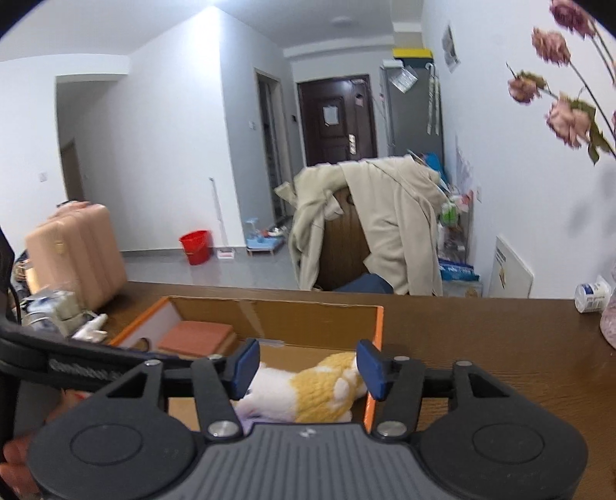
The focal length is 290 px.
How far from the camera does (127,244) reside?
3.338 meters

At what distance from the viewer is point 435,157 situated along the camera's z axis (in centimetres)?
225.8

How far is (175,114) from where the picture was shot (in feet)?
7.733

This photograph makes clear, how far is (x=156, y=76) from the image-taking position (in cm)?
218.4

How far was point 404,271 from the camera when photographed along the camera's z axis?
89.9 centimetres

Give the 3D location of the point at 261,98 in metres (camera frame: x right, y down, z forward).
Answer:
(-0.614, -2.289, 3.079)

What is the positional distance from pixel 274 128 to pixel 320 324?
3.856m

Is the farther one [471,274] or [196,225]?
[196,225]

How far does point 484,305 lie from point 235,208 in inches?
102.79

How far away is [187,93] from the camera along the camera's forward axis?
222.2cm

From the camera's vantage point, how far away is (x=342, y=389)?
0.233 meters

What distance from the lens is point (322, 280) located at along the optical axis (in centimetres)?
103.6

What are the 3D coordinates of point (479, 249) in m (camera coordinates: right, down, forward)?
(0.958, -0.166, 1.415)

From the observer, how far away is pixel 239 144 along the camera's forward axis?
2.617m

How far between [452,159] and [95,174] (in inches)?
169.61

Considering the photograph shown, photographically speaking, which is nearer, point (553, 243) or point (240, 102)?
point (553, 243)

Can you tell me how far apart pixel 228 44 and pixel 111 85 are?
1.691 metres

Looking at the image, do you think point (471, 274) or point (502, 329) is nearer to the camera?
point (502, 329)

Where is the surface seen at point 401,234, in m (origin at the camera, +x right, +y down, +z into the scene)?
(0.292, -0.140, 0.879)

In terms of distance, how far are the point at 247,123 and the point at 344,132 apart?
190.1cm

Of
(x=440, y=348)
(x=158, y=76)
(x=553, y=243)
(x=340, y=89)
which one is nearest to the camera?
(x=440, y=348)

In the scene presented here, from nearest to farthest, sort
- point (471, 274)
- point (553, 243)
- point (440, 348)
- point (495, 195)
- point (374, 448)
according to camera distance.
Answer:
point (374, 448) < point (440, 348) < point (553, 243) < point (495, 195) < point (471, 274)

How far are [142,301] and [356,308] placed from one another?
48.7 cm
